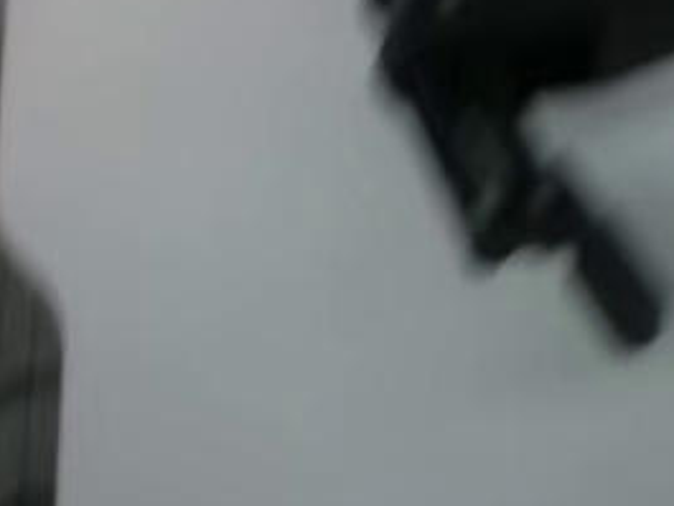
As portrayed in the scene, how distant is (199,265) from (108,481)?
0.069m

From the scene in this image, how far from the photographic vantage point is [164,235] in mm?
446

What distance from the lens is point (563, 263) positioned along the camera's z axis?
0.397 metres

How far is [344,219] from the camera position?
0.430 m

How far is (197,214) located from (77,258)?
3.6 cm

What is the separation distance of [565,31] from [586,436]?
118 millimetres

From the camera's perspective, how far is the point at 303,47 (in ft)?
1.566

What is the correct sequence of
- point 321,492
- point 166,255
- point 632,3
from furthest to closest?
point 166,255 > point 321,492 > point 632,3

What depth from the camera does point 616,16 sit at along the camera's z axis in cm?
28.3

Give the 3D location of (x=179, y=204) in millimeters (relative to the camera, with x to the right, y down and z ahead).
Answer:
(-45, -14, 452)

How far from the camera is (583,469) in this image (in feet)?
1.178

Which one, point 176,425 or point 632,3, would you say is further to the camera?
point 176,425

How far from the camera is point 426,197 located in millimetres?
425

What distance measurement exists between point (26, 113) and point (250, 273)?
109 millimetres

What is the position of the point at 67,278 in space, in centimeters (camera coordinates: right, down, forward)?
(-7.6, 0.8, 44.7)

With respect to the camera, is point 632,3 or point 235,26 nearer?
point 632,3

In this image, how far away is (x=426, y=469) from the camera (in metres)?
0.372

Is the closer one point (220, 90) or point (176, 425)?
point (176, 425)

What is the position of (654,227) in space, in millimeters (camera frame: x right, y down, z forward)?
(83, -7, 396)

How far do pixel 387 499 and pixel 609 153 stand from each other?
11.6 cm

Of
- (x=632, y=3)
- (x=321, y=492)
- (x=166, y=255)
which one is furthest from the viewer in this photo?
(x=166, y=255)

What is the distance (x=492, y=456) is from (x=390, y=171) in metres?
0.101

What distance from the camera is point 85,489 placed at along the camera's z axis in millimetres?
399
